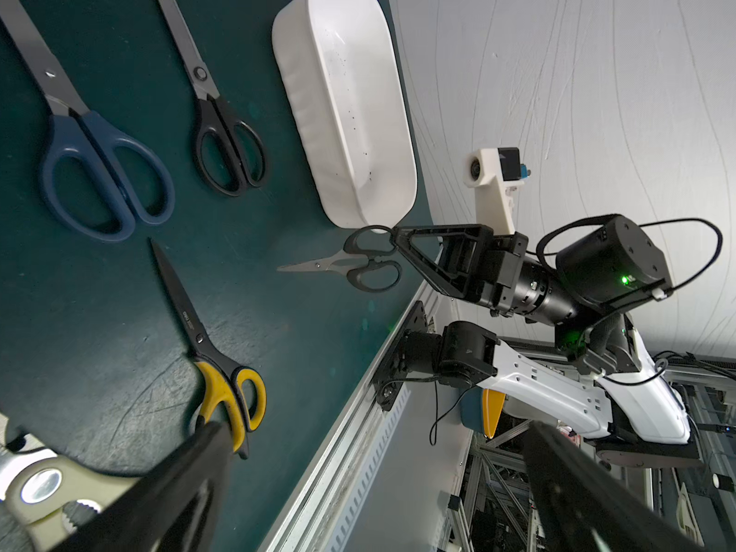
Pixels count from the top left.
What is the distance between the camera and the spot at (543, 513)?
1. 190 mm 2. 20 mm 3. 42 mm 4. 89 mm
4
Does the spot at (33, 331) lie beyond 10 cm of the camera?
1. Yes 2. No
1
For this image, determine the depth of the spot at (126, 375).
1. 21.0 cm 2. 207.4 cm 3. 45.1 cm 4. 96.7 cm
1
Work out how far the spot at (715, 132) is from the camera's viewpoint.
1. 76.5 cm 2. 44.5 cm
2
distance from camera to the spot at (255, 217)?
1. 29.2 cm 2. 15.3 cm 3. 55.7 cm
1
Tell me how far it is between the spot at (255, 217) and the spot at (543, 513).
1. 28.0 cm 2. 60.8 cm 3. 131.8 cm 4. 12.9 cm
1
